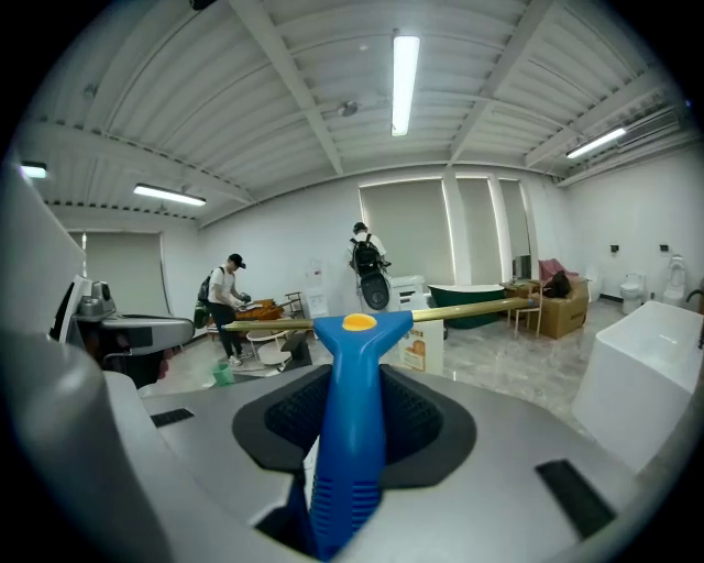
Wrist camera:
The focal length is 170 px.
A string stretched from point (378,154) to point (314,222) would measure 172.2 centimeters.
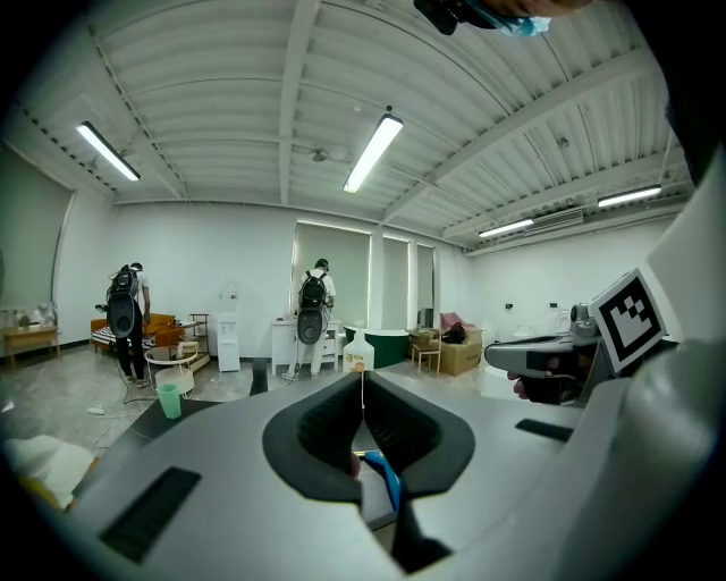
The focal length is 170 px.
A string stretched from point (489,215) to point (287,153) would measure 376.3 centimeters.
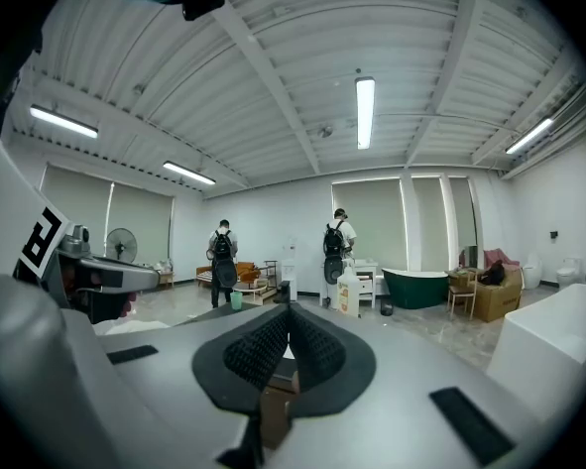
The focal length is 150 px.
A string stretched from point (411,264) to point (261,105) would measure 397.1 centimeters.
